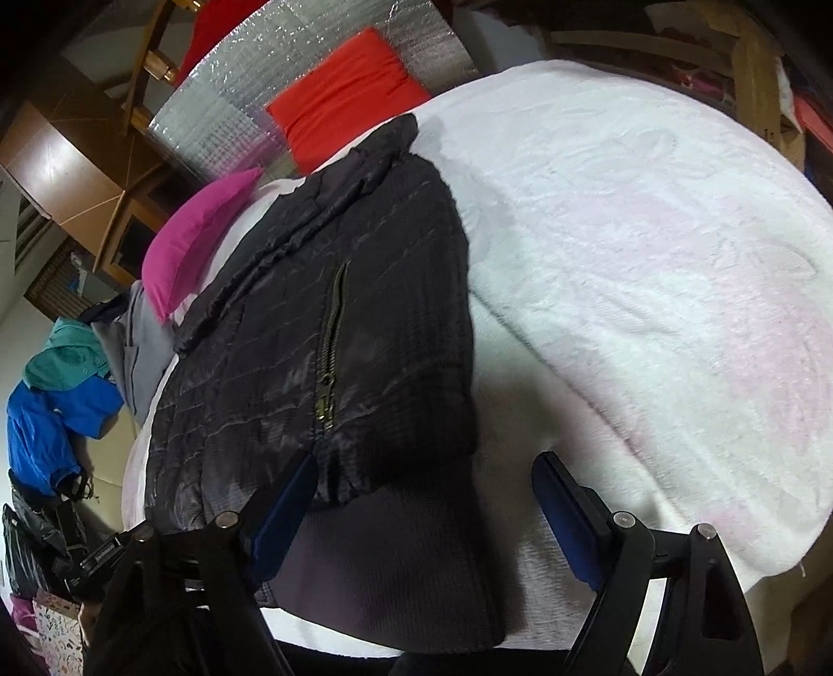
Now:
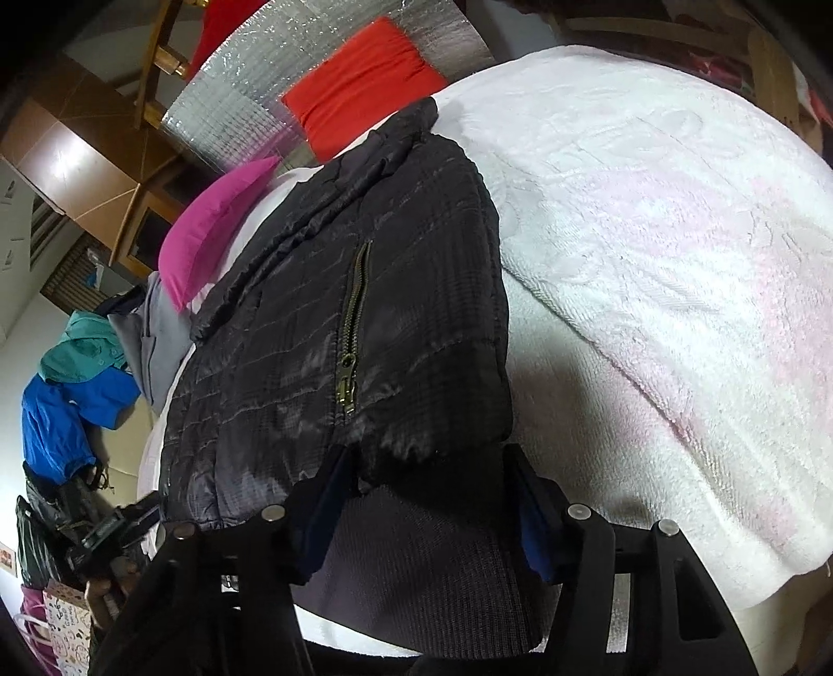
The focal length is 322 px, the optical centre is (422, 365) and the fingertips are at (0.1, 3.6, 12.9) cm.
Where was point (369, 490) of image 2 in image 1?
[348, 500]
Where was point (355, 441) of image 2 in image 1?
[333, 456]
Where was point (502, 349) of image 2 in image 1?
[466, 372]
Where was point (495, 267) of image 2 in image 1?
[462, 295]
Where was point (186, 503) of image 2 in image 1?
[173, 513]
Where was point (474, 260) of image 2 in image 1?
[442, 287]
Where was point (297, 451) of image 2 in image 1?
[280, 464]
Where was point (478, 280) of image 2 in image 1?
[445, 307]
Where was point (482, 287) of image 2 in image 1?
[449, 314]
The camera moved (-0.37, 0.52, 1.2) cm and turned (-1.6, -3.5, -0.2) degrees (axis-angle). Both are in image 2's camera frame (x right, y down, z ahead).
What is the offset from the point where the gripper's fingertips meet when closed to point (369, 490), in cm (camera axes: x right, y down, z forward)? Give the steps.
Same point in image 1: (348, 500)
Lens distortion: small
With the camera's turn undone = (348, 500) rotated by (1.6, 3.5, 0.2) degrees = (369, 488)
Disparity in y = 488 − 490 = -2 px, too small to triangulate
Depth by eye ≈ 12.0 cm
Right of the camera ≈ -2.1 cm
Down from the camera ≈ 5.0 cm
Offset = (right, down, depth) − fingertips = (-2.1, 5.0, 12.0) − (0.1, 3.6, 12.9) = (-2.2, 1.4, -0.9) cm
Between the fingers? maybe
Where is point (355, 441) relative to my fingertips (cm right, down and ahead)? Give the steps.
Same point in image 1: (333, 456)
Lens distortion: small
With the camera's turn undone = (333, 456) rotated by (1.6, 3.5, 0.2) degrees = (354, 445)
Disparity in y = 445 − 441 = 4 px, too small to triangulate
Depth by eye ≈ 12.3 cm
Right of the camera ≈ -2.7 cm
Down from the camera ≈ 3.0 cm
Offset = (right, down, depth) − fingertips = (-2.7, 3.0, 12.3) − (0.1, 3.6, 12.9) = (-2.8, -0.6, -0.6) cm
Between the fingers? maybe
